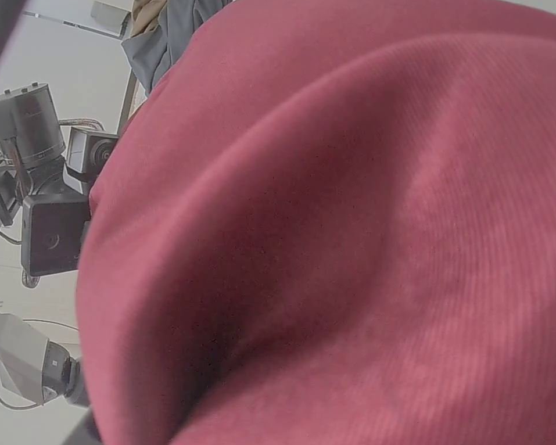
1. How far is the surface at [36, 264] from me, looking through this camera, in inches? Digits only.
5.9
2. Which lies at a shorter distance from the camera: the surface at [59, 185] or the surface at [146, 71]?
surface at [59, 185]
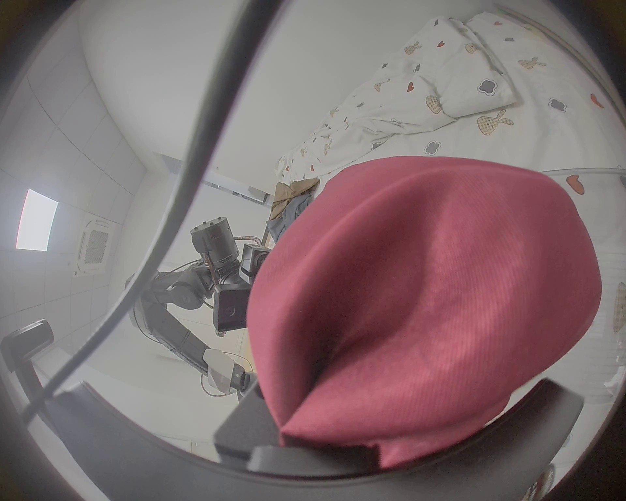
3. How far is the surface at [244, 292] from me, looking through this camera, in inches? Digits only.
6.9
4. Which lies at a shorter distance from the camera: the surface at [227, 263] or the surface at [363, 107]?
surface at [227, 263]
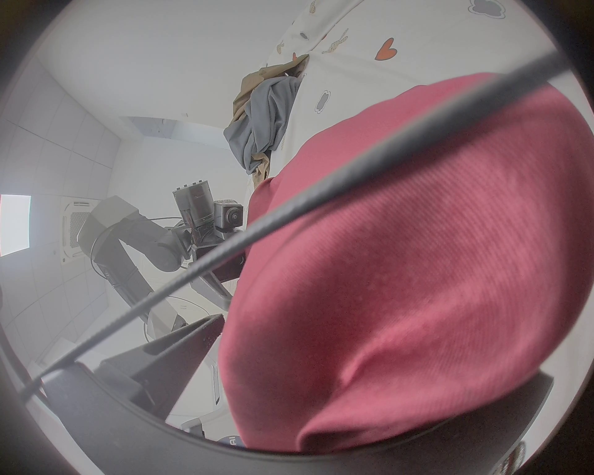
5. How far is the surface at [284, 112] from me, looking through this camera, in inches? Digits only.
14.0
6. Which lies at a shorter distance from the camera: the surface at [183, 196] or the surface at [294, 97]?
surface at [183, 196]
